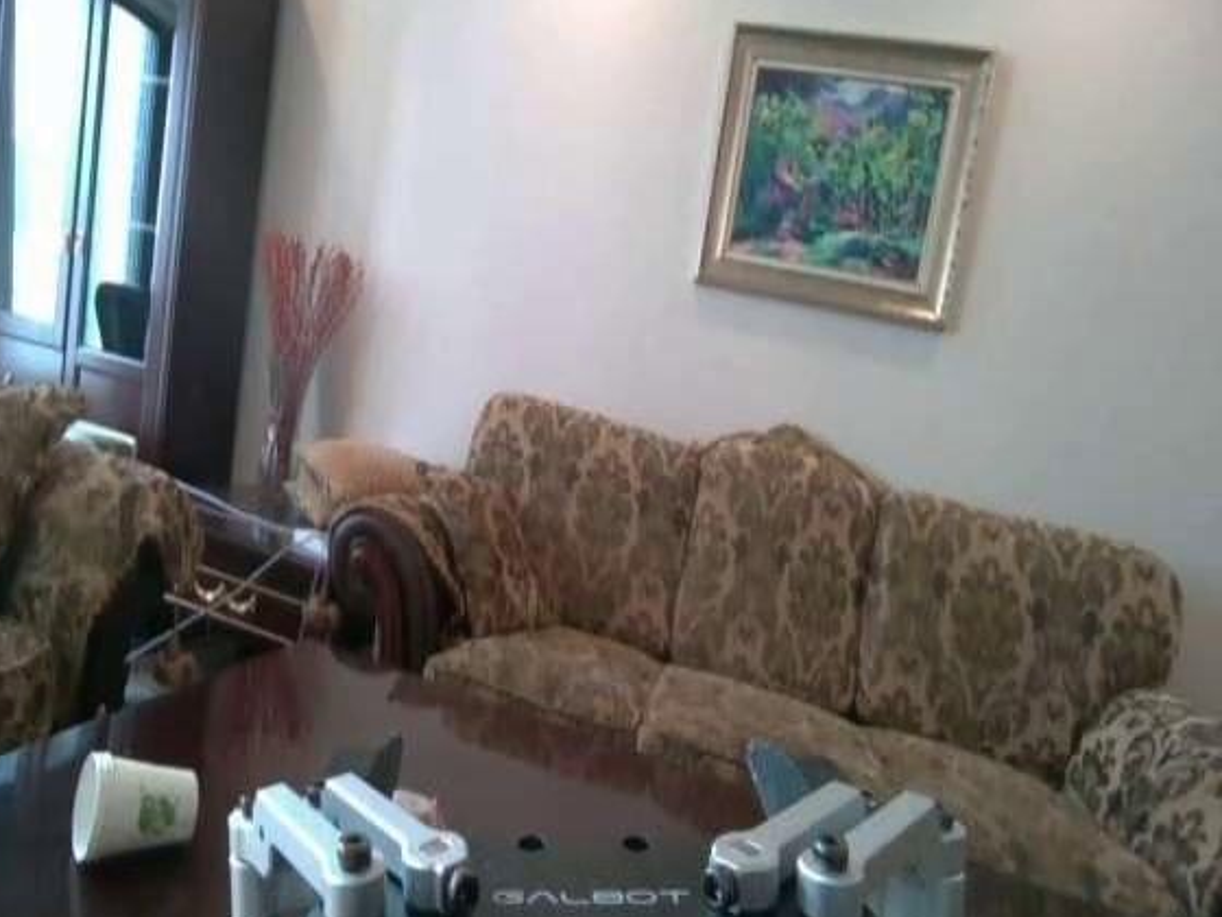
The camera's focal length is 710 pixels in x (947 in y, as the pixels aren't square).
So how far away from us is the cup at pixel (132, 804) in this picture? 66 centimeters
